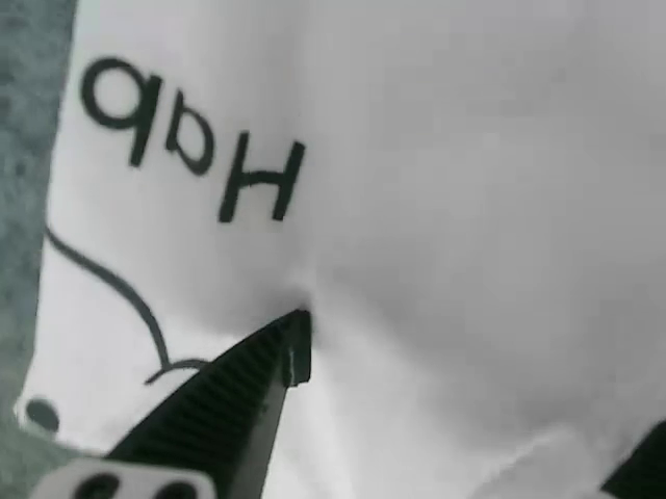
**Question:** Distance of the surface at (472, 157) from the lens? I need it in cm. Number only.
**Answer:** 10.8

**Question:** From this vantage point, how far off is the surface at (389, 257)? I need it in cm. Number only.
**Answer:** 11.9

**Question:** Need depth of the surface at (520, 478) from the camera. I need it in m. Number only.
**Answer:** 0.131

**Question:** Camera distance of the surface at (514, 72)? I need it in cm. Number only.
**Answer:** 10.0

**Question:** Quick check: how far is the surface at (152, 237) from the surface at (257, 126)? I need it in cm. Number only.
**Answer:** 4.4

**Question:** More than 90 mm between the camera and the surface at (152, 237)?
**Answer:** yes

